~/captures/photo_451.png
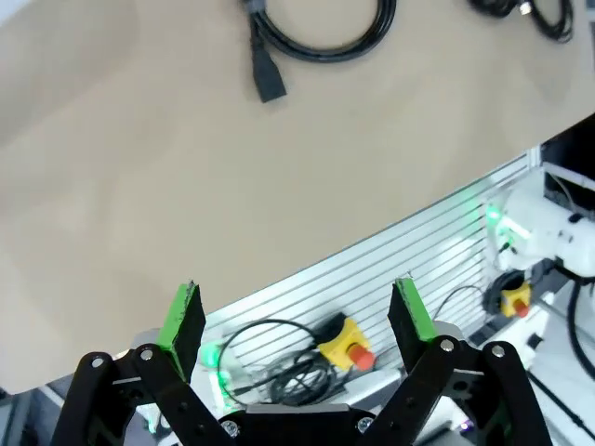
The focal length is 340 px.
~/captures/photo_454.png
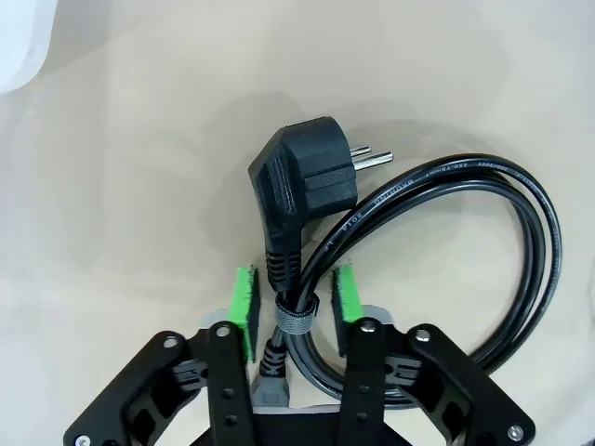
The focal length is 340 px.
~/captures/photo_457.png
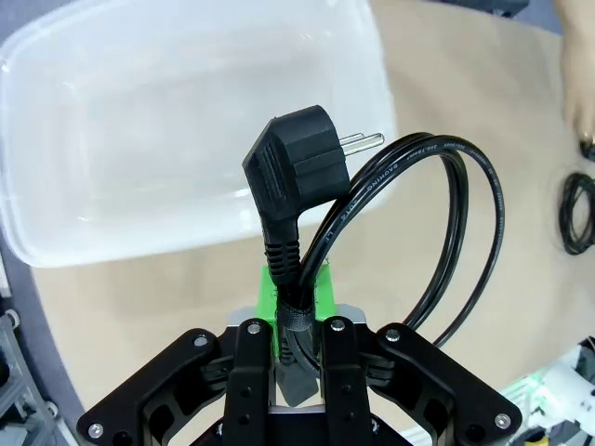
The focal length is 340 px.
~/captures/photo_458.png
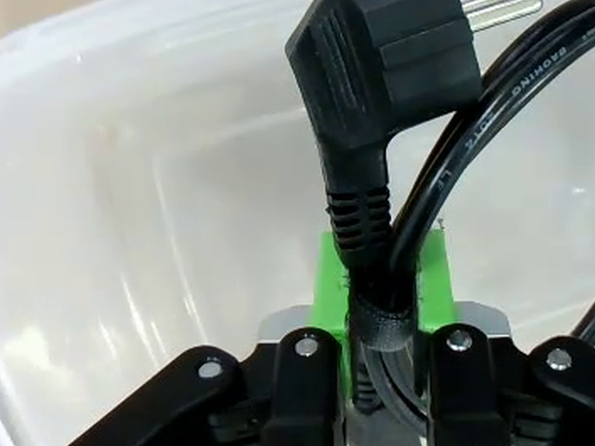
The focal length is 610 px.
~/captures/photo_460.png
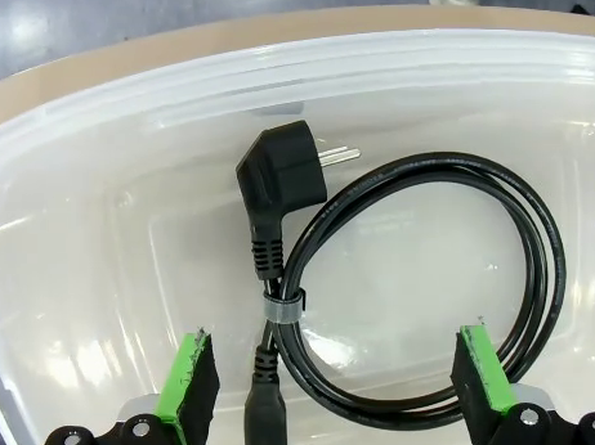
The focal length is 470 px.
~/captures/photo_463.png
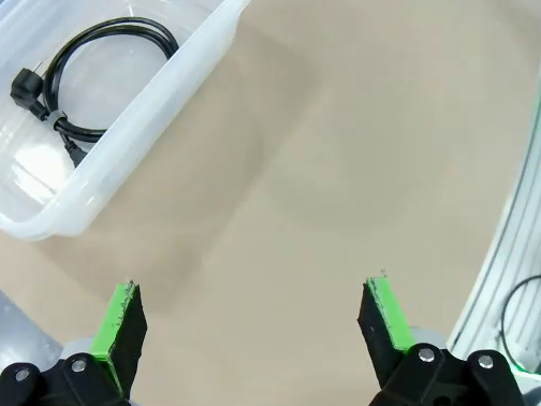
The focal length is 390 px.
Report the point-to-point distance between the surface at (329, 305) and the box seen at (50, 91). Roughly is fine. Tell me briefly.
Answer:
That's roughly 14 inches.
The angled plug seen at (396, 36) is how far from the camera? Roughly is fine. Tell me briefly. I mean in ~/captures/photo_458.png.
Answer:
Maybe 4 inches.
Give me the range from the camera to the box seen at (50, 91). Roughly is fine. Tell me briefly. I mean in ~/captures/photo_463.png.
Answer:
14 inches or so.
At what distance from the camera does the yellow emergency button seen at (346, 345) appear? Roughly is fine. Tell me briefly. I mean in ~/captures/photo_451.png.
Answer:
It's 23 inches away.
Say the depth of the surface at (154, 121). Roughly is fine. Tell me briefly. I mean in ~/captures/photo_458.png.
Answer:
About 9 inches from the camera.
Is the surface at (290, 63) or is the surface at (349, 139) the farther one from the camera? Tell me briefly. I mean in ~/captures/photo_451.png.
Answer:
Farther: the surface at (349, 139)
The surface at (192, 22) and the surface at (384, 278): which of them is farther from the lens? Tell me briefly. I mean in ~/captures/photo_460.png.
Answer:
My answer is the surface at (192, 22).
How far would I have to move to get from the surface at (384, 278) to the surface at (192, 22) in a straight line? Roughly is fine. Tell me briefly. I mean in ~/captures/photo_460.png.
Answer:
Around 38 inches, point to point.
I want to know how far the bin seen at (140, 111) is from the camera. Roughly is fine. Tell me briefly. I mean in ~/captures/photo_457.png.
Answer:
About 12 inches.
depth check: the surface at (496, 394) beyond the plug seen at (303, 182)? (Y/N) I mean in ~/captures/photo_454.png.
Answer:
N
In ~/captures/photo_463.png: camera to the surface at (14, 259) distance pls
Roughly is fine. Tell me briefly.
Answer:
Roughly 13 inches from the viewpoint.
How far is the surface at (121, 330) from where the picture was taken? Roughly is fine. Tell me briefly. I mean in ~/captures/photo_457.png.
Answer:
About 14 inches from the camera.
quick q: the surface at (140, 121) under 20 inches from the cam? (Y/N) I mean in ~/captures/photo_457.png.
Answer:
Y
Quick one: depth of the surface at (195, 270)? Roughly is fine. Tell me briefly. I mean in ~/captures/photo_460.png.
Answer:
9 inches, roughly.
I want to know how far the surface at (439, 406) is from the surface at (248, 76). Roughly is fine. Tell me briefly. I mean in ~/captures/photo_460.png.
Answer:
About 8 inches apart.
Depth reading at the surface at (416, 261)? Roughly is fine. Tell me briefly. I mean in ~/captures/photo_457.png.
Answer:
Its depth is about 16 inches.
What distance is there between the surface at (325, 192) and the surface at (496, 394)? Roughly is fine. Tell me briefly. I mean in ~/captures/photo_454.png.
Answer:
approx 3 inches
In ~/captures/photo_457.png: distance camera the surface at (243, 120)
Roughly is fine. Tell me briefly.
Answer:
About 13 inches.
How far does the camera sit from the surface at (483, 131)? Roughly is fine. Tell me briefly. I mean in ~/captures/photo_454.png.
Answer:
The depth is 6 inches.
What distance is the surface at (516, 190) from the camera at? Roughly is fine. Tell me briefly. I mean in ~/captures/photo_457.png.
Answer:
Somewhere near 16 inches.
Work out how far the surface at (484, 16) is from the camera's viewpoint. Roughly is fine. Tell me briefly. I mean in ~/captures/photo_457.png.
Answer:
The surface at (484, 16) sits about 14 inches away.
